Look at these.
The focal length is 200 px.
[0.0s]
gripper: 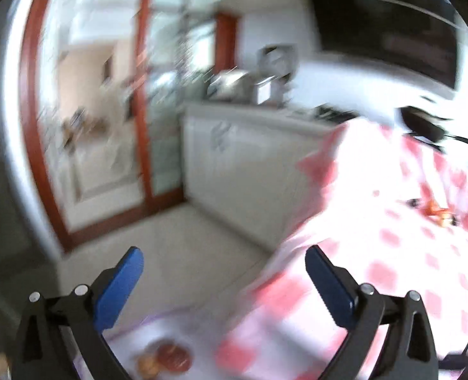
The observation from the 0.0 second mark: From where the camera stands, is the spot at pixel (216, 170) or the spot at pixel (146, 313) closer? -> The spot at pixel (146, 313), I think.
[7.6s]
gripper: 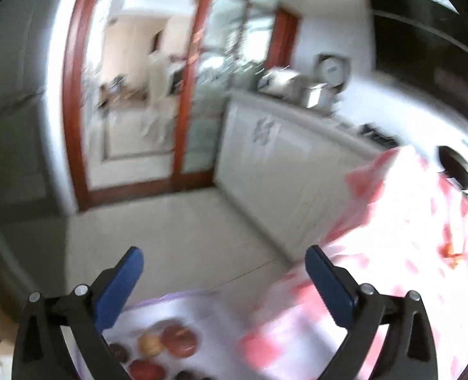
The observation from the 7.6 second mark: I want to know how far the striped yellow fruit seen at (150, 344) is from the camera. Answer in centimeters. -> Maybe 22.4 centimetres.
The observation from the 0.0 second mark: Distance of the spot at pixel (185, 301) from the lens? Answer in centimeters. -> Maybe 82.6 centimetres.
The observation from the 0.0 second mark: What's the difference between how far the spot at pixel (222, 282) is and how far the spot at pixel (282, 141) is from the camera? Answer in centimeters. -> Around 14.2 centimetres, I think.
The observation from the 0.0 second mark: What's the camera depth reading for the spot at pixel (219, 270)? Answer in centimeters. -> Depth: 101.7 centimetres.
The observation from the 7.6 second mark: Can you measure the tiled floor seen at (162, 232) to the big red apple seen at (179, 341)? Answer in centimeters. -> About 93.5 centimetres, straight-line.
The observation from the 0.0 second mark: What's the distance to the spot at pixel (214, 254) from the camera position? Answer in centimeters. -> That's 113.2 centimetres.
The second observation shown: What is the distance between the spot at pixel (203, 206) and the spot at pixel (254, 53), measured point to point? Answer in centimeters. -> My estimate is 127.3 centimetres.
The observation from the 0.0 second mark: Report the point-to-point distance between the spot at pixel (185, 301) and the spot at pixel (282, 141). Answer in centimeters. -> Somewhere around 87.0 centimetres.
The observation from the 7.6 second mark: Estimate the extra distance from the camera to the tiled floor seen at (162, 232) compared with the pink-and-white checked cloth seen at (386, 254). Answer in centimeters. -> Estimated 84.9 centimetres.
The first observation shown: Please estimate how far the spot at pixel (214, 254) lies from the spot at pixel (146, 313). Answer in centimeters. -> approx 53.7 centimetres
